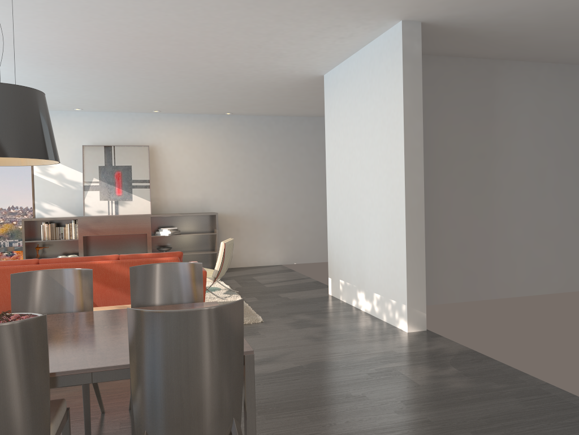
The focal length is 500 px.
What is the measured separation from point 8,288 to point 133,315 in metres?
3.61

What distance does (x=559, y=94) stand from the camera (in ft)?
22.5

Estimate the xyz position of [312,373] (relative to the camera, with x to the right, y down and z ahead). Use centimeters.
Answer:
(19, 127, 398)

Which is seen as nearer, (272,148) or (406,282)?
(406,282)

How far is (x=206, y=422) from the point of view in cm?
205

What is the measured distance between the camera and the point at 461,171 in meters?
6.46

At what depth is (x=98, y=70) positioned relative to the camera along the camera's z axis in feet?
21.7

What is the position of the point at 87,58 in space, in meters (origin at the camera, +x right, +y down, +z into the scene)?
(-2.45, -1.87, 6.08)

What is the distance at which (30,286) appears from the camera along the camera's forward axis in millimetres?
3179

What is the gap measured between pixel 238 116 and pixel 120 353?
8.53 m

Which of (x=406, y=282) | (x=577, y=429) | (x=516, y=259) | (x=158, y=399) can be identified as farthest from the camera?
(x=516, y=259)

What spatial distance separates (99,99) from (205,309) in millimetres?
7509

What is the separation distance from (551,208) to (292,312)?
3837 millimetres

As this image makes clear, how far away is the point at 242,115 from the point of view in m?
10.4

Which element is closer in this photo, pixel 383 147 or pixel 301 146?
pixel 383 147

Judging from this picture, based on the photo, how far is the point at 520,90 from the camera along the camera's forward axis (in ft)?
21.9

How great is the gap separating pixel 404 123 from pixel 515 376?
253 cm

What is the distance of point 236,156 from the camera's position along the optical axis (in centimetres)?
1036

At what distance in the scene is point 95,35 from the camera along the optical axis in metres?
5.27

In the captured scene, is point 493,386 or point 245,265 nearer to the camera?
point 493,386

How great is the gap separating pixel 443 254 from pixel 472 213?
67 centimetres

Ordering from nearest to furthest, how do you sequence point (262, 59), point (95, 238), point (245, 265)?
1. point (262, 59)
2. point (95, 238)
3. point (245, 265)

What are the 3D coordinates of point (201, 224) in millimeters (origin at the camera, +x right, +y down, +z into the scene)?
(-1770, 229, 10030)
